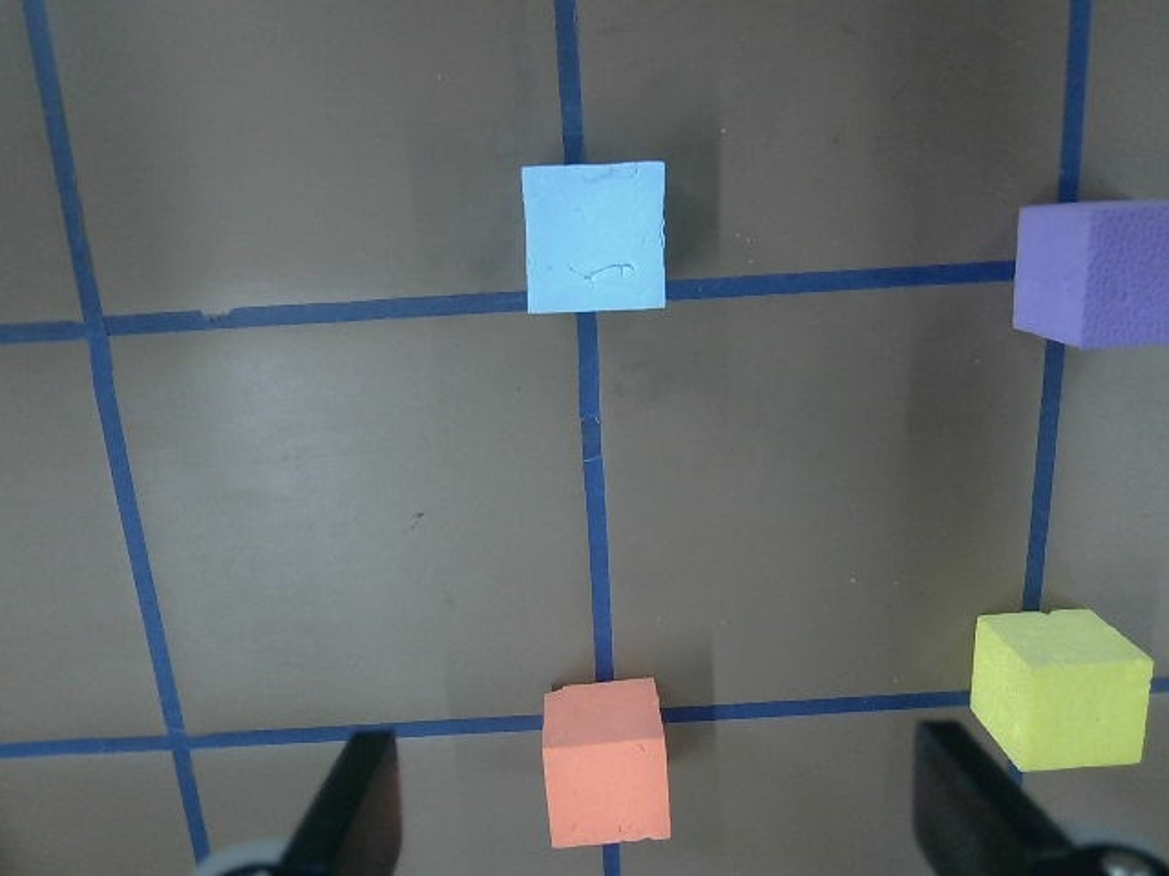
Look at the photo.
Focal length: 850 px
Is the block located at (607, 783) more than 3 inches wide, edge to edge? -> No
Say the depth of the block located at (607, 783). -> Approx. 16.7 inches
